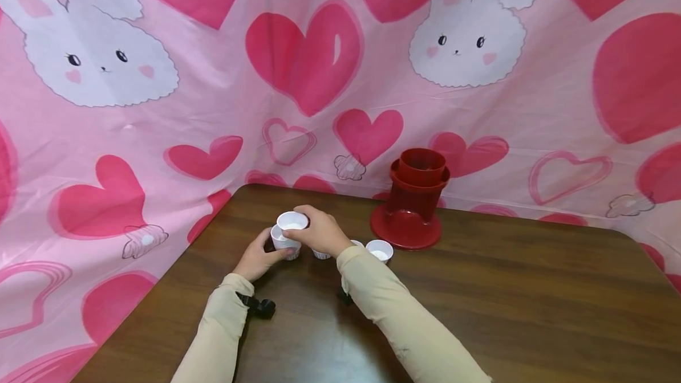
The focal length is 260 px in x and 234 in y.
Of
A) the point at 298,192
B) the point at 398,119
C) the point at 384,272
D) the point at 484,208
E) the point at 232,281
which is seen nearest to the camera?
the point at 384,272

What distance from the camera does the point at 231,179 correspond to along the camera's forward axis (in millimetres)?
689

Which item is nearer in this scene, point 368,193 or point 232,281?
point 232,281

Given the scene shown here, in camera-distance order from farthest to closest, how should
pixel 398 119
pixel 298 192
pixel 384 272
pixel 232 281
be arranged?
pixel 298 192
pixel 398 119
pixel 232 281
pixel 384 272

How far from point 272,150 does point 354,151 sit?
21.3 cm

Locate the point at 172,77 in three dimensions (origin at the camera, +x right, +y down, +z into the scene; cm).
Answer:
(-26.8, -20.3, 41.9)

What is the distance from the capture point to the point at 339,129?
0.62 metres

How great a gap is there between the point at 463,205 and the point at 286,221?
455mm

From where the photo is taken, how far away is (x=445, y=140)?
1.805ft

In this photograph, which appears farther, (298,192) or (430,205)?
(298,192)

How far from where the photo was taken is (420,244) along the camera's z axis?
0.61 m

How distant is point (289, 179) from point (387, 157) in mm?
293

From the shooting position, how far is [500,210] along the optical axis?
66.6 cm

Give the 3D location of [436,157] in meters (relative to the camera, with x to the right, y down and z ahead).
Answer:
(0.187, -0.075, 0.520)

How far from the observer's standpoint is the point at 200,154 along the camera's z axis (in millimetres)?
548

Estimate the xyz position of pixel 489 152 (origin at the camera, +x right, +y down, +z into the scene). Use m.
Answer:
(0.310, -0.090, 0.557)

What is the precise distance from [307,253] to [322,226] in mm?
186

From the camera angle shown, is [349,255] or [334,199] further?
[334,199]

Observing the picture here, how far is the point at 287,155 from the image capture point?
26.85 inches

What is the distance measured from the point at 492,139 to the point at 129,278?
76.1 centimetres

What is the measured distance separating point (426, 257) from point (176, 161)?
57.3cm

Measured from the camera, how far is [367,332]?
450mm

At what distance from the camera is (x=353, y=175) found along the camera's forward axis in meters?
0.67
